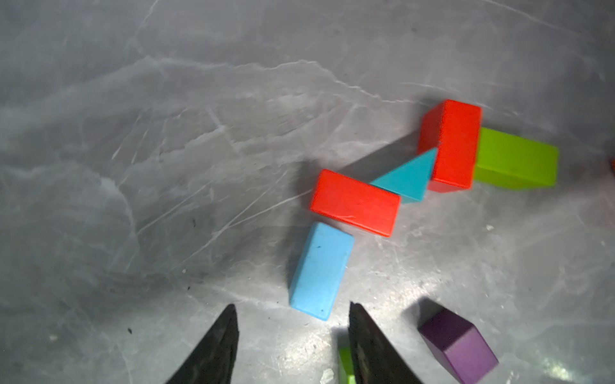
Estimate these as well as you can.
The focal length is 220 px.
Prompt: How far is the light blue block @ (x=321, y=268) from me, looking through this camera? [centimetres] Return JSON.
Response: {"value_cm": 14.8}

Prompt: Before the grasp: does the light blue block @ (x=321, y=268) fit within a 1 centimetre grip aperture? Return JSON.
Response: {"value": false}

